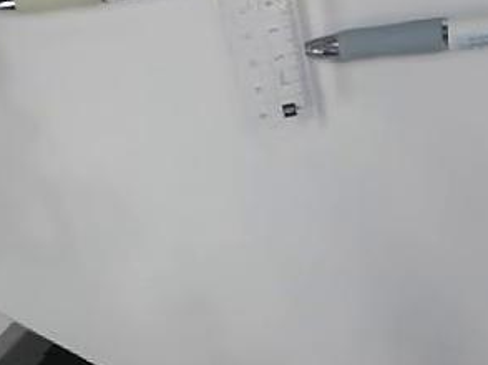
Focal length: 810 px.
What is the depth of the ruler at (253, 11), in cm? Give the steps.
Actual size ≈ 2.9 cm
Edges: (223, 17), (296, 4)
Apparent size = √((296 − 223)² + (17 − 4)²) = 74 px
Distance from the camera = focal length × actual size ÷ apparent size = 810 × 2.9 ÷ 74 = 31.7 cm
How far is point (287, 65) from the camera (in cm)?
31.2
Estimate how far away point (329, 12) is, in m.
0.315
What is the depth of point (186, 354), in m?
0.352
